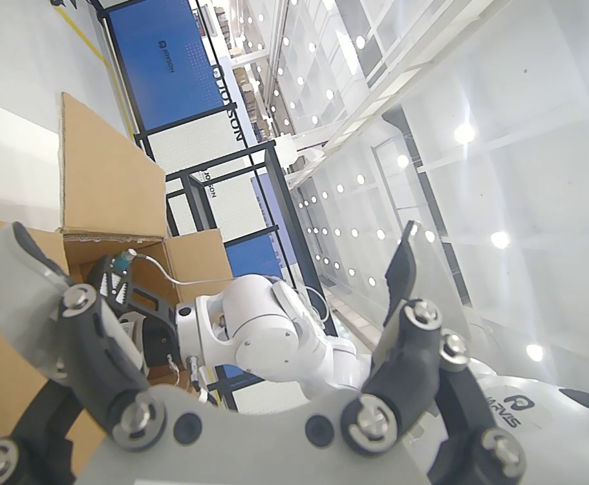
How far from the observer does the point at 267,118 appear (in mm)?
5792

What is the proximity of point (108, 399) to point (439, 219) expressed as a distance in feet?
20.099

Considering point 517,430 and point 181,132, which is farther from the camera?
point 181,132

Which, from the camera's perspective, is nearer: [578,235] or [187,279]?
[187,279]

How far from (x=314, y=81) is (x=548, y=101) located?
3.740m

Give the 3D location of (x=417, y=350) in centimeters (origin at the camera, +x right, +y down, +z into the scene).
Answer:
(3.0, 2.6, 8.1)

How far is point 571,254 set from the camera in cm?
423.4

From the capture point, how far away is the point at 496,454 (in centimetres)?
7.2

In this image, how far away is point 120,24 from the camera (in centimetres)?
311.4

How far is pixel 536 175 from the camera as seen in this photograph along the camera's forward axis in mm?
4186

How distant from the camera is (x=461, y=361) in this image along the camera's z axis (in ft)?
0.280

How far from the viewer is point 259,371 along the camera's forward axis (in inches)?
14.10

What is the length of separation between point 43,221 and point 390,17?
18.292ft

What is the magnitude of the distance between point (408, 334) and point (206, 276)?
0.523 meters

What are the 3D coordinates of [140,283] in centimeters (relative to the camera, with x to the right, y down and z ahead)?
(-26.0, 7.1, 50.4)

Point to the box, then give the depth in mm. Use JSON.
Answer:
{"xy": [110, 169], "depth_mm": 297}

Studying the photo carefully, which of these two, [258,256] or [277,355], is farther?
[258,256]

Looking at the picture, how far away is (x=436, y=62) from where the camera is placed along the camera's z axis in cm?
458.8
